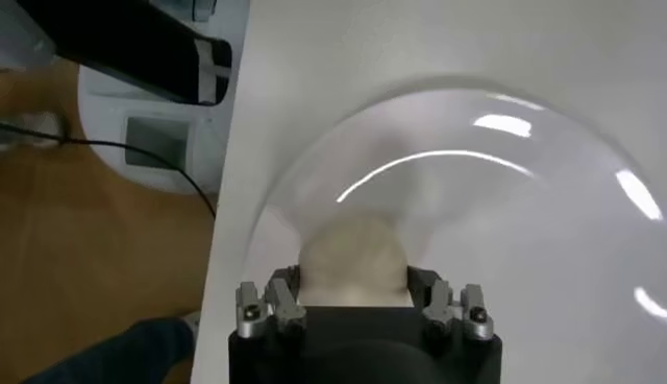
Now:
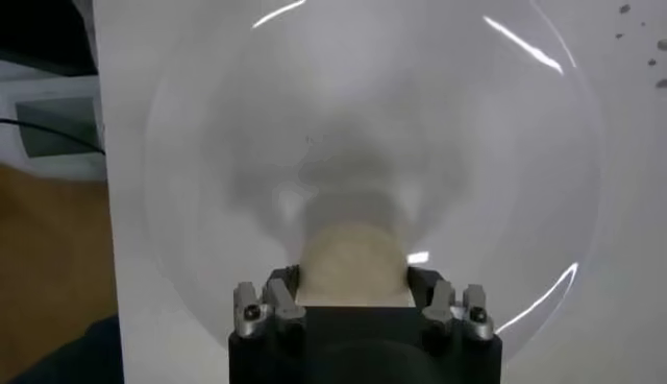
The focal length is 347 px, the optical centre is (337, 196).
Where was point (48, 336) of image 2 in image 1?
[97, 320]
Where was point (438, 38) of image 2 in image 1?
[537, 185]
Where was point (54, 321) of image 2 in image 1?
[105, 308]
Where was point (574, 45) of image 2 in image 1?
out of view
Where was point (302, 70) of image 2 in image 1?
[402, 190]
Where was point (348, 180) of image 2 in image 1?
hidden
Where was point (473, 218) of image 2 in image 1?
[542, 365]
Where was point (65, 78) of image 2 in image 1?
[172, 103]
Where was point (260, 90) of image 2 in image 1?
[360, 201]
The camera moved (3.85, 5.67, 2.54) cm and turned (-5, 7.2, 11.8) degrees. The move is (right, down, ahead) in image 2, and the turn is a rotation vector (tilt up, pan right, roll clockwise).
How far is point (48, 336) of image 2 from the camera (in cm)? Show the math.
Same point in image 1: (97, 320)
Lens distortion: small
With the camera's turn undone = (97, 320) rotated by (5, -7.2, -11.8) degrees = (67, 350)
Disparity in x = 67 - 48 = 19 px
Pixels from centre = 67 - 337 = -270 px
Depth = (focal length * move right - pixels from centre * move ahead) / disparity = (347 * 3.85 - (-270) * 2.54) / 19 = (1335.95 - (-685.8)) / 19 = 2021.75 / 19 = 106.4 cm
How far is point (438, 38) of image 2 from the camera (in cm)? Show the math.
Same point in image 1: (537, 185)
Lens distortion: small
With the camera's turn undone = (537, 185) rotated by (5, -7.2, -11.8) degrees = (476, 122)
Disparity in y = 122 - 38 = 84 px
Pixels from centre = 122 - 196 = -74 px
Depth = (focal length * move down - pixels from centre * move ahead) / disparity = (347 * 5.67 - (-74) * 2.54) / 84 = (1967.49 - (-187.96)) / 84 = 2155.45 / 84 = 25.7 cm
